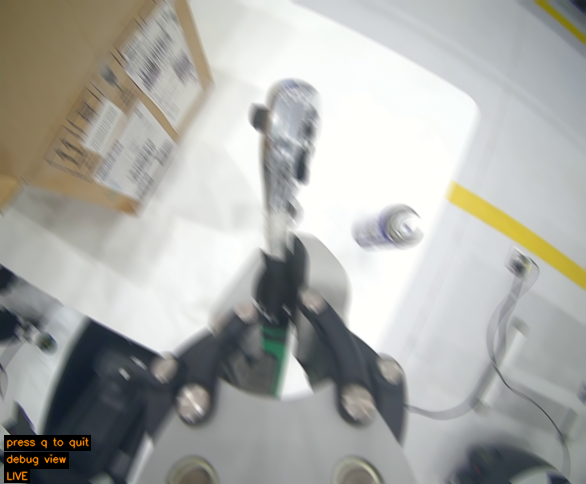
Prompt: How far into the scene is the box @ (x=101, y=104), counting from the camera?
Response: 18.8 cm

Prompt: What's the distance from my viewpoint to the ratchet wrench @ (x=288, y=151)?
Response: 10.2 cm

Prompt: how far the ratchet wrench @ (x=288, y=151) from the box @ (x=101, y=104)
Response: 20.8 cm

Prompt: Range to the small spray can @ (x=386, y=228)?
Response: 24.6 cm

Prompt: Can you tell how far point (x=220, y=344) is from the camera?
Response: 7.3 cm

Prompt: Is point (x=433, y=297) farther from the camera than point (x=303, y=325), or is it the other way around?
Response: Point (x=433, y=297)

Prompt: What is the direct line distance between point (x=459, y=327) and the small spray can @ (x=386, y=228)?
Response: 102.8 cm

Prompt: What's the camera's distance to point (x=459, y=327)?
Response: 94.3 cm

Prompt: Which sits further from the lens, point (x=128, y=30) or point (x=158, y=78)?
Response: Point (x=158, y=78)

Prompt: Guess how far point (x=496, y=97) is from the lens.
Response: 107.1 cm

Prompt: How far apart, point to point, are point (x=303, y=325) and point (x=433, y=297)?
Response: 108.5 cm

